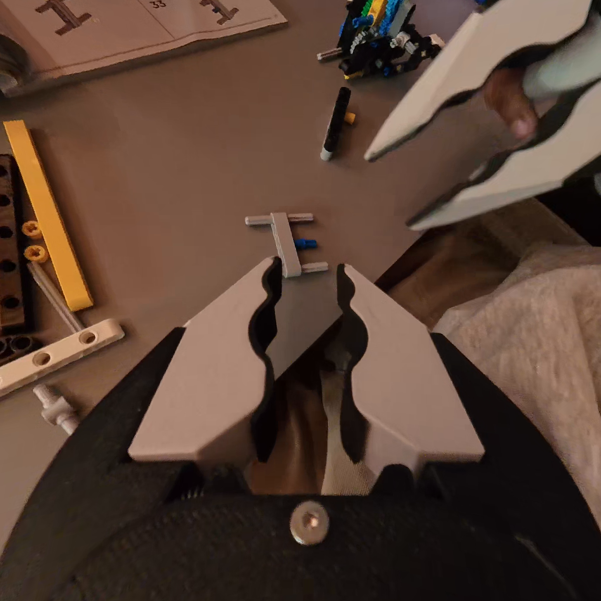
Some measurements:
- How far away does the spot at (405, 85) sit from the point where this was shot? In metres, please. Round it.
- 0.27 metres
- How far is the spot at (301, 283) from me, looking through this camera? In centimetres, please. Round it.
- 18 centimetres
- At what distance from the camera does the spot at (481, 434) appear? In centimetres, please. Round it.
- 7 centimetres
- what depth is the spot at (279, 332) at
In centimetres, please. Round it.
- 17 centimetres
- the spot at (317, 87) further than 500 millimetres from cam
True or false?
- false
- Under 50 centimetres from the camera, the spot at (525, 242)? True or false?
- true
